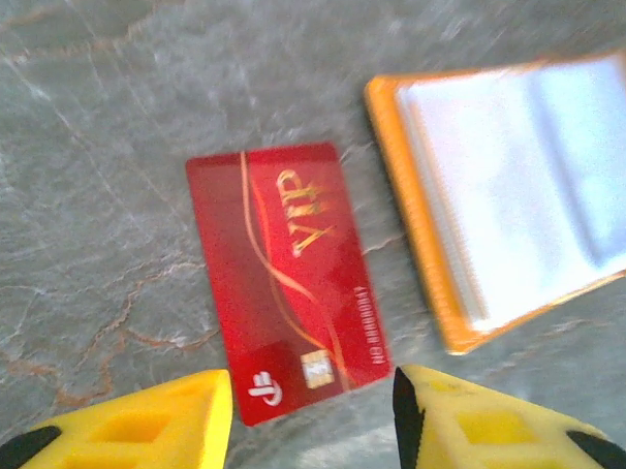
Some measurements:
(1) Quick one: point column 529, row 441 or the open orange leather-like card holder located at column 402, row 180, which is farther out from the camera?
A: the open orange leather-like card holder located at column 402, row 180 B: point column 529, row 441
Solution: A: the open orange leather-like card holder located at column 402, row 180
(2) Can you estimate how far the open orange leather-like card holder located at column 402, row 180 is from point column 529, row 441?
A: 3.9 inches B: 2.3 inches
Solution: A: 3.9 inches
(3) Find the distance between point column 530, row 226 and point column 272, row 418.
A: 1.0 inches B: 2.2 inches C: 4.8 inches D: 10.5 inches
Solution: C: 4.8 inches
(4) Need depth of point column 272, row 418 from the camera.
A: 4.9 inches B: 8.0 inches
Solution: A: 4.9 inches
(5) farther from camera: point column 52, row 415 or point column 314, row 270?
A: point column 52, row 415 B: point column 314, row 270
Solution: B: point column 314, row 270
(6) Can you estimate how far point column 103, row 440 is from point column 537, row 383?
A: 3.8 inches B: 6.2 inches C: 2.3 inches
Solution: B: 6.2 inches
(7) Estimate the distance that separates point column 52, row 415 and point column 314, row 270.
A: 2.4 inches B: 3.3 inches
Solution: B: 3.3 inches
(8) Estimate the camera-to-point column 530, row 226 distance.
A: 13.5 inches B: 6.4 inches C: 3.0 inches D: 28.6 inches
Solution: B: 6.4 inches
